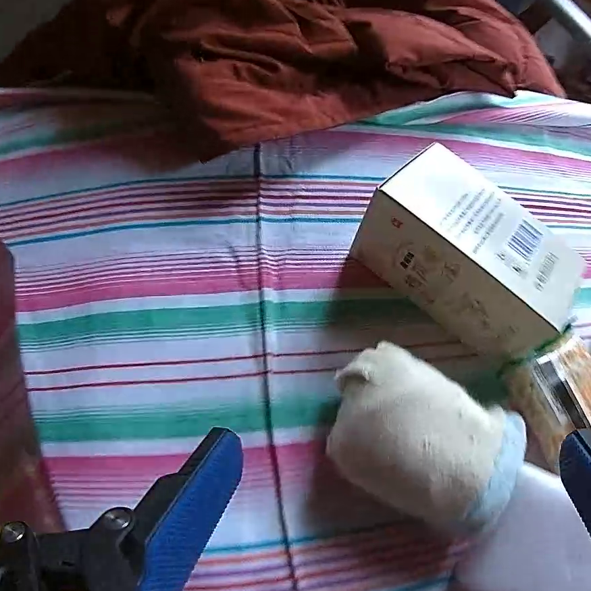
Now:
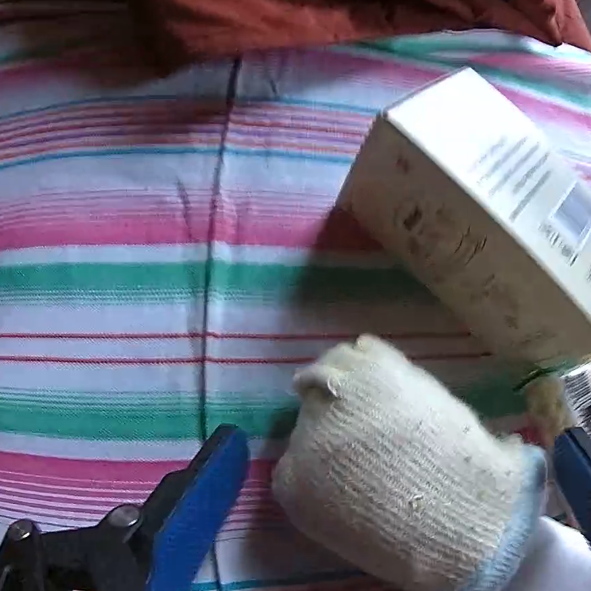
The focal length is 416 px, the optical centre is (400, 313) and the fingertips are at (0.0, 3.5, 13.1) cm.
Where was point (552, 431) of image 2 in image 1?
[531, 408]
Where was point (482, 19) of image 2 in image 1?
[447, 86]
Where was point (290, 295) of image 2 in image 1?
[324, 322]
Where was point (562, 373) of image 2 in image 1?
[532, 361]
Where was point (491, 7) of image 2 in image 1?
[453, 73]
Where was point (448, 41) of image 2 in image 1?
[421, 109]
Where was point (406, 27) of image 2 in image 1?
[387, 103]
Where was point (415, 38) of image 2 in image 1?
[395, 111]
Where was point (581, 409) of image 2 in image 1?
[550, 387]
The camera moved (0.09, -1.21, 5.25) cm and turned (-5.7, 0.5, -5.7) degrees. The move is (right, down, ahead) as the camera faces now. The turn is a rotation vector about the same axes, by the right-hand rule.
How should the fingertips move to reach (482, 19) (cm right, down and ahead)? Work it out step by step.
Same point in image 1: (447, 86)
Lens distortion: too large to triangulate
Depth by eye ≈ 19.6 cm
Right of the camera ≈ 4.8 cm
Down from the camera ≈ -17.3 cm
Offset = (right, down, depth) − fingertips = (4.8, -17.3, 19.6) − (0.0, 3.5, 13.1) = (4.8, -20.8, 6.5) cm
Is that point where the fingertips would close? no
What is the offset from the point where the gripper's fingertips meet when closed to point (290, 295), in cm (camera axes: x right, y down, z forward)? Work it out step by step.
Same point in image 1: (324, 322)
Lens distortion: small
With the camera's turn undone = (324, 322) rotated by (5.7, -0.5, 5.7) degrees = (322, 273)
Parallax in x = 322 − 290 = 32 px
Pixels from centre = 322 − 400 = -78 px
Depth = (focal length × move right − pixels from centre × move ahead) / parallax = (416 × 0.09 − (-78) × 5.25) / 32 = (37.44 − (-409.5)) / 32 = 446.94 / 32 = 14.0 cm
Right of the camera = (x − centre x) × depth / focal length = (290 − 400) × 14.0 / 416 = -3.7 cm
Down from the camera = (y − centre y) × depth / focal length = (295 − 313) × 14.0 / 416 = -0.6 cm
Offset = (right, down, depth) − fingertips = (-3.7, -0.6, 14.0) − (0.0, 3.5, 13.1) = (-3.7, -4.1, 0.9) cm
Is that point where the fingertips would close? no
